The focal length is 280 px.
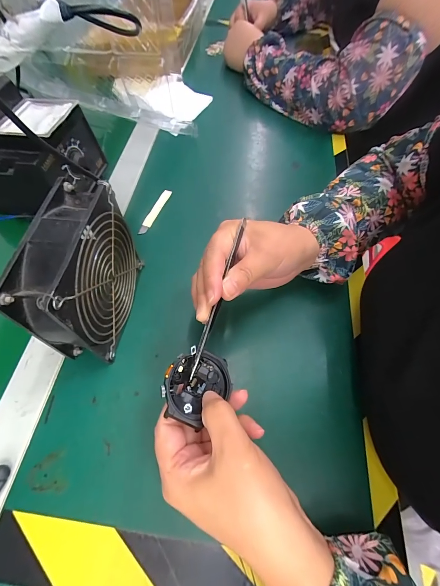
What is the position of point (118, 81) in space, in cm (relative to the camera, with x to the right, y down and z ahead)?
(-13.0, -27.1, 35.9)

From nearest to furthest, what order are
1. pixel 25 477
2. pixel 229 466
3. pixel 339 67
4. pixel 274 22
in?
pixel 229 466 < pixel 25 477 < pixel 339 67 < pixel 274 22

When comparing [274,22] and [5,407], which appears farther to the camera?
[274,22]

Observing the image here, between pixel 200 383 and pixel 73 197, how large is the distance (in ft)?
0.603

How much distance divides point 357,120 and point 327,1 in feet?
1.800

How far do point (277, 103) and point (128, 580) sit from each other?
65.2 centimetres

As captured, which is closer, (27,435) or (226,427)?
(226,427)

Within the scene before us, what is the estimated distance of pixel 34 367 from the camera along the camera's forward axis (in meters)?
0.266

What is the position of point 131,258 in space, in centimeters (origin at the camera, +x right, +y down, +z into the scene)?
(-9.0, -3.5, 28.6)

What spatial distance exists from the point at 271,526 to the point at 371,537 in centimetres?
8.2

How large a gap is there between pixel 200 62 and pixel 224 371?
683 millimetres

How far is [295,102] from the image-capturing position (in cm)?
48.1

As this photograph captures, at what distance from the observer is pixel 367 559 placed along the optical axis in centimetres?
17.3

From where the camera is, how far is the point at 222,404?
181 mm

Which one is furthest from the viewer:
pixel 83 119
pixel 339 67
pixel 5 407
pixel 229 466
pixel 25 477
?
pixel 339 67

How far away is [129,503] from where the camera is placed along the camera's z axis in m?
0.218

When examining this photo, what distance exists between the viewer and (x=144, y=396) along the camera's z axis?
0.844ft

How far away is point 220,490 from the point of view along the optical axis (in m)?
0.157

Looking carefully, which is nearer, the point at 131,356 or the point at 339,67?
the point at 131,356

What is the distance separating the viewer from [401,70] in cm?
40.4

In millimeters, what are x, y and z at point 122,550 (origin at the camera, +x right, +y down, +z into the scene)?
(-71, 187, 204)

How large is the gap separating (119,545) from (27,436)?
0.375 feet

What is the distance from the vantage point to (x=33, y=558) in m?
0.202
